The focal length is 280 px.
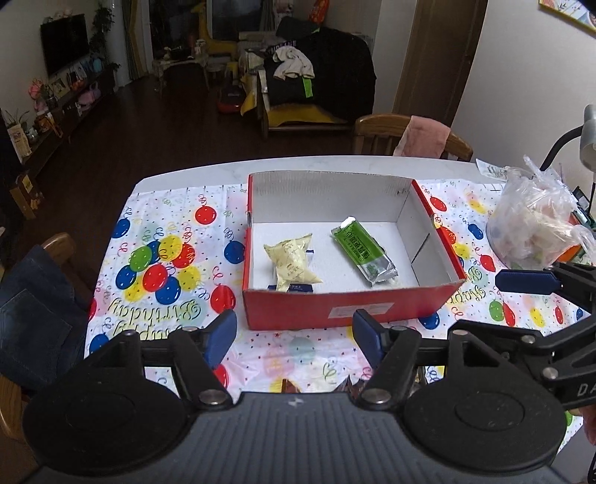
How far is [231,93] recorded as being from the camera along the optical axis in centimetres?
248.6

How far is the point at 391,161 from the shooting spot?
669 mm

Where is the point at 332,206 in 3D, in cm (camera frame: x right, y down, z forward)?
(6.5, -7.3, 48.0)

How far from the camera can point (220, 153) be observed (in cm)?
190.8

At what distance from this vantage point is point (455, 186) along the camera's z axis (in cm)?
60.7

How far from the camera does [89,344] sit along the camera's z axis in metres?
0.318

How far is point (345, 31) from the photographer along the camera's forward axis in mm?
1933

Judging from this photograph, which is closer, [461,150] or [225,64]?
[461,150]

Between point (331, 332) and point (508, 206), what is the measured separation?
43.9 cm

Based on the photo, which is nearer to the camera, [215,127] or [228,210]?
[228,210]

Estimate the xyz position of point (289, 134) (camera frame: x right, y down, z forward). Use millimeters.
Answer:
(-45, -910, 2106)

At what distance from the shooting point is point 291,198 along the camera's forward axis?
460mm

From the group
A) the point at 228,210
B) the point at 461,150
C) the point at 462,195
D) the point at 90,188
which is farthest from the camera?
the point at 90,188

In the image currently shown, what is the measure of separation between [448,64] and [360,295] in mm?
2567

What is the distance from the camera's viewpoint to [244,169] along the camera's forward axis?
1.967 feet

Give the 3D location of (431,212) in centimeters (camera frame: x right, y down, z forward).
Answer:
(21.0, -5.6, 39.1)

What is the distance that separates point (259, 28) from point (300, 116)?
303.9cm

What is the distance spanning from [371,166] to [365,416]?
66.0 cm

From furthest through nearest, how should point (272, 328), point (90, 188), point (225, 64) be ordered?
point (225, 64), point (90, 188), point (272, 328)

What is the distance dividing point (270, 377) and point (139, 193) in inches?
18.36

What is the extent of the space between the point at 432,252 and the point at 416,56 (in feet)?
7.146

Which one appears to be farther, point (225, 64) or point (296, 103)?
point (225, 64)

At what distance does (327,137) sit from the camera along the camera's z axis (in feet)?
6.892
